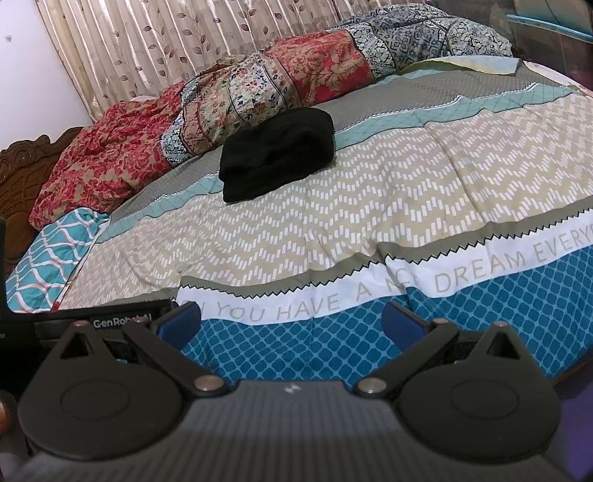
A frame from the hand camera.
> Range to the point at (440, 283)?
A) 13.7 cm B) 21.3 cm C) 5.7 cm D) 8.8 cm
B
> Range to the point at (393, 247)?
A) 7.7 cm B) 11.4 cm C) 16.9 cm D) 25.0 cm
D
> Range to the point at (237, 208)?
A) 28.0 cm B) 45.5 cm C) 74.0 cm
B
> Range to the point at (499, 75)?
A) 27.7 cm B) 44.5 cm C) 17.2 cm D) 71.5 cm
B
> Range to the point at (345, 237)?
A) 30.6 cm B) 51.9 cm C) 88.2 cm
A
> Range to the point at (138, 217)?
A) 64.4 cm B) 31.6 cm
A
